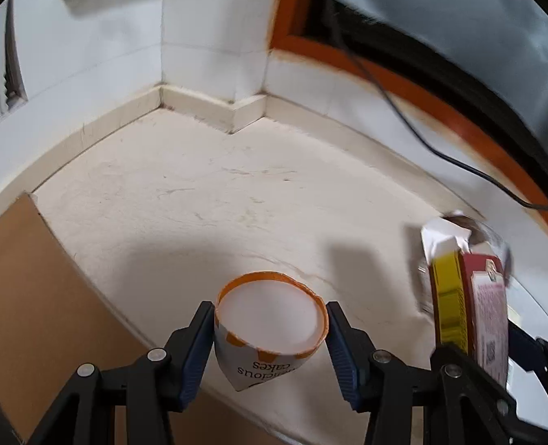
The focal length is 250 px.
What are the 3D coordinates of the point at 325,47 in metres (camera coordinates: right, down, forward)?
(0.069, -0.235, 0.271)

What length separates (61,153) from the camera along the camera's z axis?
0.785 ft

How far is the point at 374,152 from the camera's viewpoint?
0.338m

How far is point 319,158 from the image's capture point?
1.119 ft

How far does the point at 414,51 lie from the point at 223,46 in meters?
0.238

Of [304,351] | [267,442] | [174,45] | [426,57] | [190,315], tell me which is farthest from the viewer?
[174,45]

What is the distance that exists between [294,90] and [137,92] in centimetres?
24.6

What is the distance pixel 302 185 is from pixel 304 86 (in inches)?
6.27

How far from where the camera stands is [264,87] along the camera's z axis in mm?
359

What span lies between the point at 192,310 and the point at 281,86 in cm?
33.2

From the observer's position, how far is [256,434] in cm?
12.3

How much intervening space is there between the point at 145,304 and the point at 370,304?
0.642ft

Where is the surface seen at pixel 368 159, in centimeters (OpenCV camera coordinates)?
(14.1, -9.6, 35.1)

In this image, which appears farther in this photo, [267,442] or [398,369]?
[267,442]

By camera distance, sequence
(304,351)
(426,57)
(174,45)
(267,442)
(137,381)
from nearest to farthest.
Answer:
1. (137,381)
2. (304,351)
3. (267,442)
4. (426,57)
5. (174,45)

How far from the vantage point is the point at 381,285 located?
0.227m

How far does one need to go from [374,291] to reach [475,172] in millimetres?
210

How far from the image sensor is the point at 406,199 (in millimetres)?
326

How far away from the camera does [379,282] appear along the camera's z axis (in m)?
0.229

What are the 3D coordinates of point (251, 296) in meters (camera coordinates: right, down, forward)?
(-0.010, 0.033, 0.108)

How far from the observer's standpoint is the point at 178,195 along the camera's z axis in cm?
25.3

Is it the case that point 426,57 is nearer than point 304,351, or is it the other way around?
point 304,351
